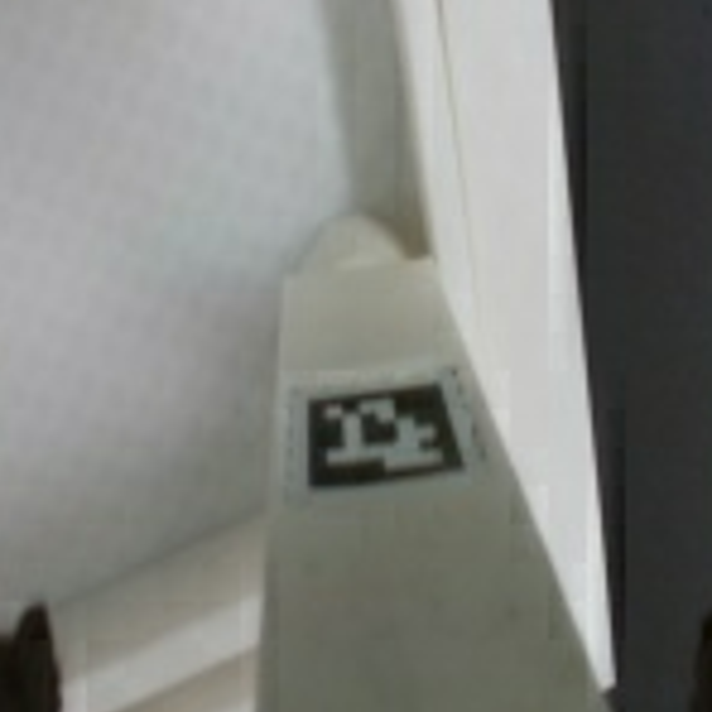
Query: Give me the range from the camera to the panel near (x=21, y=141). Give it in meters. Format: JSON
Result: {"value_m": 0.174}
Query: How much distance lies between the panel near (x=21, y=141) and the spot at pixel (x=209, y=89), point to point? Give it in meters. Format: JSON
Result: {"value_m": 0.045}
Query: Estimate how far the spot at pixel (x=454, y=295) lies from the spot at pixel (x=343, y=353) in the physical scene. Give it in meters. Format: JSON
Result: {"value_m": 0.038}
Query: how far between the spot at pixel (x=127, y=286) and the spot at pixel (x=699, y=156)
Give it in meters. Format: JSON
Result: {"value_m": 0.140}
Query: If I'm looking through this camera, how far away is the spot at pixel (x=209, y=89)? Give it in meters. Format: JSON
Result: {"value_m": 0.175}
